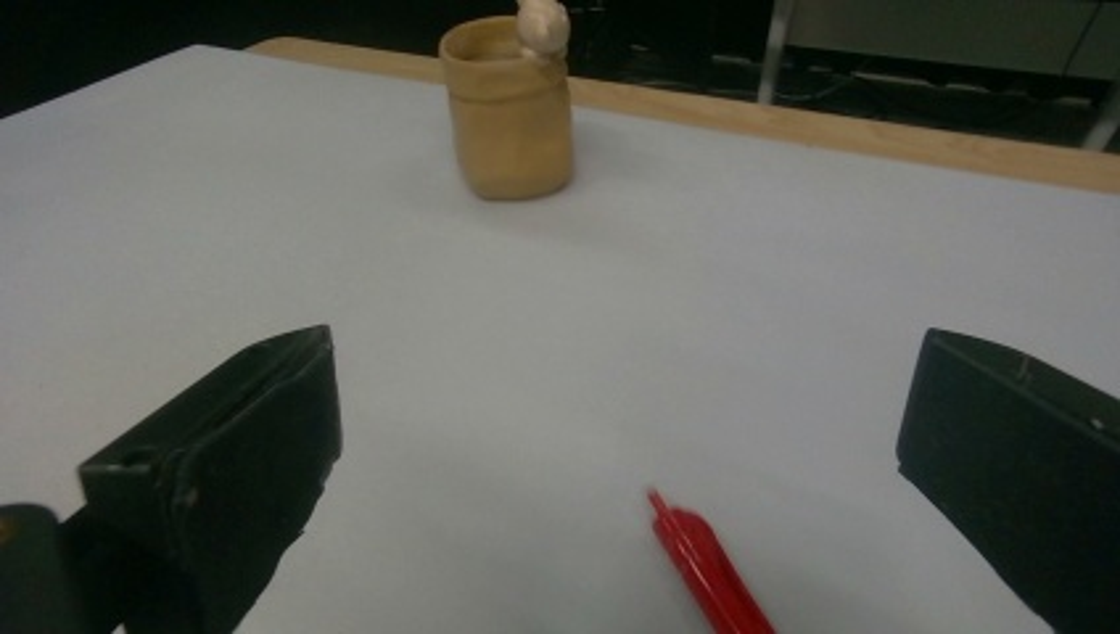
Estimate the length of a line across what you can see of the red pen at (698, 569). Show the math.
True span ≈ 1.5 cm
Opposite edges: (682, 580), (724, 554)
Apparent span = √((724 - 682)² + (580 - 554)²) = 49 px
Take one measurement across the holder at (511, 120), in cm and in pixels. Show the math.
True span ≈ 6.5 cm
Opposite edges: (453, 118), (570, 98)
Apparent span = √((570 - 453)² + (118 - 98)²) = 119 px
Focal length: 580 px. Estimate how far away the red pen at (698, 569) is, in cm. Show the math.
Distance from the camera = focal length × true span / apparent span = 580 × 1.5 / 49 = 17.8 cm
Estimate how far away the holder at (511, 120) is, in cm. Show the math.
Distance from the camera = focal length × true span / apparent span = 580 × 6.5 / 119 = 31.7 cm
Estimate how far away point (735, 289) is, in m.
0.273
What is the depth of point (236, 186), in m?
0.369
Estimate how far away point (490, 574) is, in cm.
18.1
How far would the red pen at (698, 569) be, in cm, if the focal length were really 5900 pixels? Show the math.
Distance from the camera = focal length × true span / apparent span = 5900 × 1.5 / 49 = 180.6 cm
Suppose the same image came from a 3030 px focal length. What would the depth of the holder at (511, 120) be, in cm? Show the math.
Distance from the camera = focal length × true span / apparent span = 3030 × 6.5 / 119 = 165.5 cm
